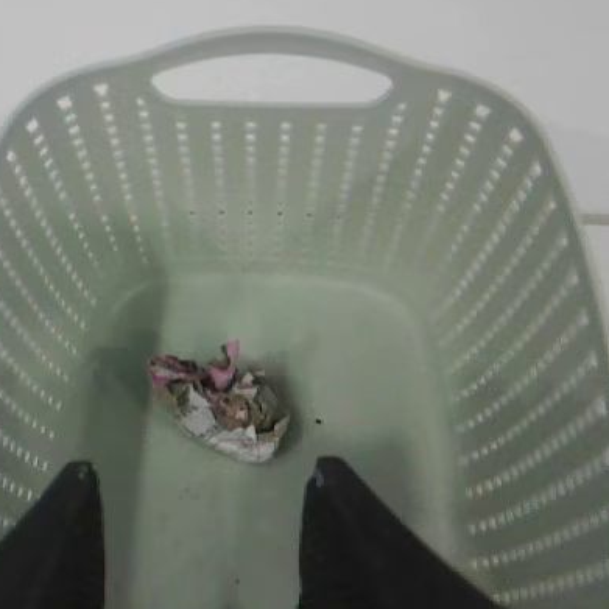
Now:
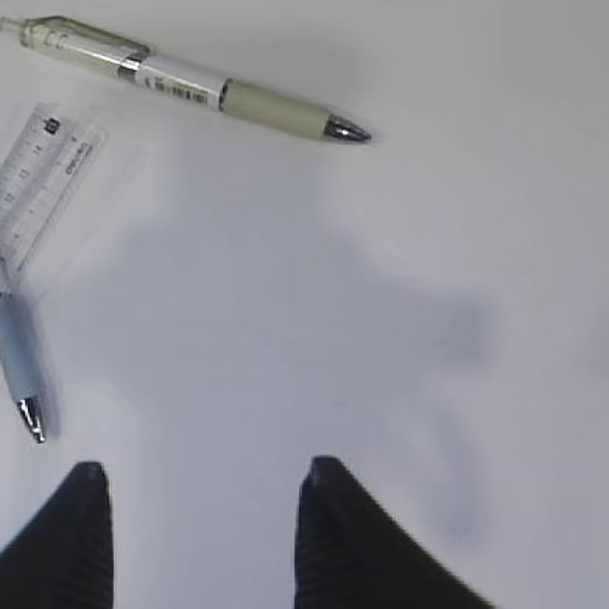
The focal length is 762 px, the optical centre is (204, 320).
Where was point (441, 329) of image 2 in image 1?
out of view
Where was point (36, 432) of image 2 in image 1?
out of view
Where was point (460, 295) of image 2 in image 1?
out of view
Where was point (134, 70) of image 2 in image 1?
out of view
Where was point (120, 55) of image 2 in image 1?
out of view
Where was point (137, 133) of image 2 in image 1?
out of view
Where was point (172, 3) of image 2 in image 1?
out of view
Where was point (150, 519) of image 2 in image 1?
out of view
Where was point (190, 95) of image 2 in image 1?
out of view
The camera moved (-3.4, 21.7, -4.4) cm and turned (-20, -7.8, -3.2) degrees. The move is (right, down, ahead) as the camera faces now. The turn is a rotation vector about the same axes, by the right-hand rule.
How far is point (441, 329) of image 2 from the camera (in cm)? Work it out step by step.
Match in image 1: out of view, so can't triangulate
Depth by eye ≈ 25.6 cm
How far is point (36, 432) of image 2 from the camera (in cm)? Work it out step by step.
Match in image 1: out of view, so can't triangulate
Depth by eye ≈ 27.0 cm
